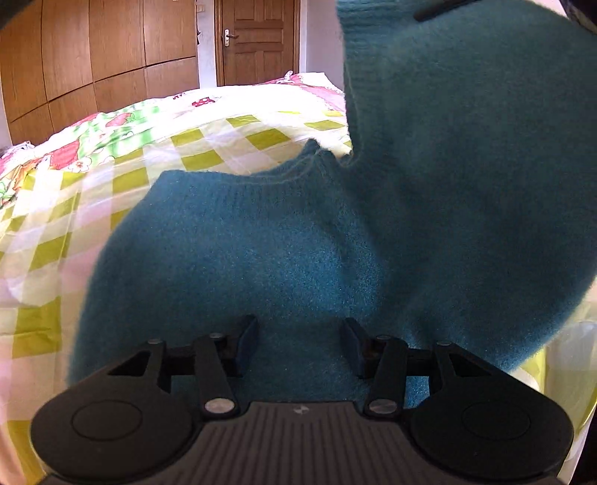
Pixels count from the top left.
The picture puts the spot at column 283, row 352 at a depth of 13 cm.
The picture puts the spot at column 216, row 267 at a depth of 15 cm.
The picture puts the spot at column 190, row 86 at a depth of 172 cm.
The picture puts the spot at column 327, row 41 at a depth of 205 cm.
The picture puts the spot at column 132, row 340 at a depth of 12 cm.
